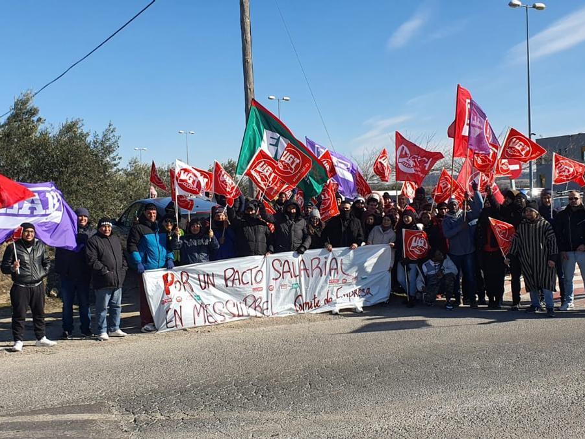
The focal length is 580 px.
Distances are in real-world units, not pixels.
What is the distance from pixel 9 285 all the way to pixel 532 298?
31.1 feet

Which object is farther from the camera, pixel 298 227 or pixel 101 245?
pixel 298 227

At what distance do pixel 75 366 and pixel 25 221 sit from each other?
2248 millimetres

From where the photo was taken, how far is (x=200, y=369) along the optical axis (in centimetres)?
617

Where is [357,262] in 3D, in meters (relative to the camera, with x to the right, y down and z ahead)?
(1.11, 0.73, 9.72)

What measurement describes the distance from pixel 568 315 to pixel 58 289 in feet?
29.2

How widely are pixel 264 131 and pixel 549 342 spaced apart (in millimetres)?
5838

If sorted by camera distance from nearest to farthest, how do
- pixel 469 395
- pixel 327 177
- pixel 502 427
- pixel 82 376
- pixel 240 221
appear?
1. pixel 502 427
2. pixel 469 395
3. pixel 82 376
4. pixel 240 221
5. pixel 327 177

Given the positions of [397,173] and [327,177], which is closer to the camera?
[327,177]

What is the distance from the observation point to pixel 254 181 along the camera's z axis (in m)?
10.1

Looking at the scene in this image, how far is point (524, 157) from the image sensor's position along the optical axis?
1026cm

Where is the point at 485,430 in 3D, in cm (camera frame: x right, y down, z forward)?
(142, 156, 422)

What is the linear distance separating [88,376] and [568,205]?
7.29 metres

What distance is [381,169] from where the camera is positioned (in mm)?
15650

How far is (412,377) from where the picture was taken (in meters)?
5.60

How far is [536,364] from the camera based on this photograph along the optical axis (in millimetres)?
5867

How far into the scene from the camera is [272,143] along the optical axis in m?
10.3

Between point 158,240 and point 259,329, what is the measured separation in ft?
6.47

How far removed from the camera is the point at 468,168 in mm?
10550

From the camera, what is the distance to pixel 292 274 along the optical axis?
922 centimetres

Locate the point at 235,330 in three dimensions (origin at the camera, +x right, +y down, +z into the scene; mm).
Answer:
(-803, 1564, 8178)

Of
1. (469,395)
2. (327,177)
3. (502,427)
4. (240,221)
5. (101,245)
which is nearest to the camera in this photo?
(502,427)
